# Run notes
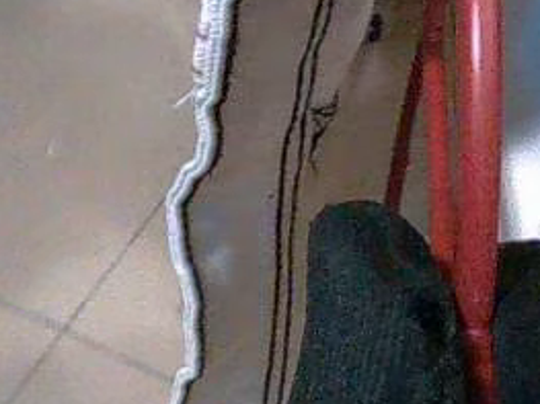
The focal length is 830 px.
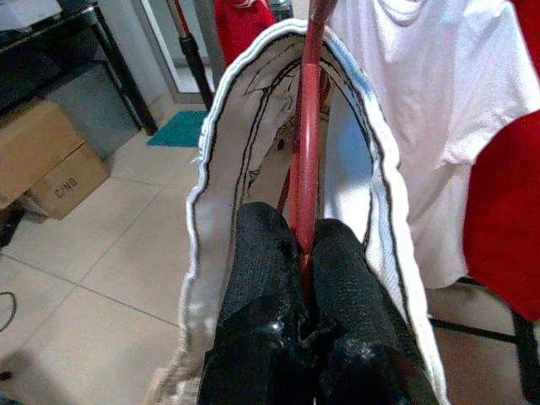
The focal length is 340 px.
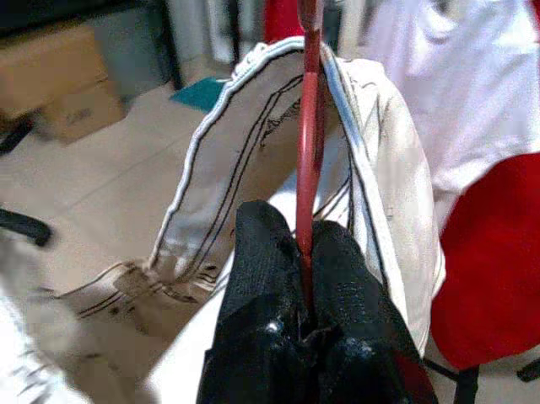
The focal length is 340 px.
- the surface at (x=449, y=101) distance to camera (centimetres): 45.6
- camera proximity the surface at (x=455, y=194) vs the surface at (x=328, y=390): surface at (x=328, y=390)
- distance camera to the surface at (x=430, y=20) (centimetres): 46.5
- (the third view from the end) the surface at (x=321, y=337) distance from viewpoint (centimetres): 6.9
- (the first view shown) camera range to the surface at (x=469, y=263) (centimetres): 7.5
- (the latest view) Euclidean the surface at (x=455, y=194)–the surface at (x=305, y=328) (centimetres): 51.1
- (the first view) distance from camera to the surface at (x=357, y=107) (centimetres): 14.7
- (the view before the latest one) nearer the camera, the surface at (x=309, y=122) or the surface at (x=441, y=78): surface at (x=309, y=122)
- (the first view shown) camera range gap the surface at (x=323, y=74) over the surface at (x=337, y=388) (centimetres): 7.6
